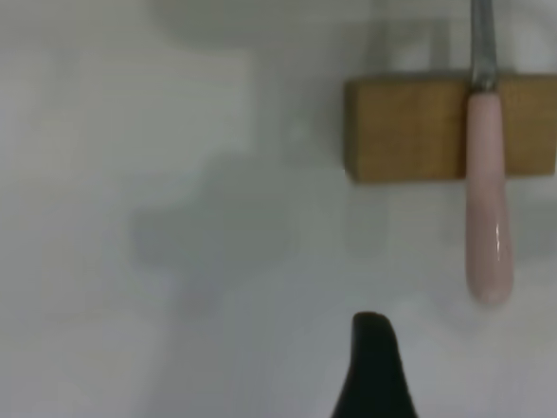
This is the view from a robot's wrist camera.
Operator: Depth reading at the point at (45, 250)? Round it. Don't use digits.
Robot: Twenty-three centimetres
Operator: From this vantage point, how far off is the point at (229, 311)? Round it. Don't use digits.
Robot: Twenty-four centimetres
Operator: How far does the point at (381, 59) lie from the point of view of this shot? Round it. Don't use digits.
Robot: Twenty-two centimetres
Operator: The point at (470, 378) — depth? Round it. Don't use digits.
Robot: Twenty-five centimetres
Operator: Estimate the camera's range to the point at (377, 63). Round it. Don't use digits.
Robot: Twenty-two centimetres
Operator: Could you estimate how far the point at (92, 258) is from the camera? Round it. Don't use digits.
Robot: Twenty-three centimetres
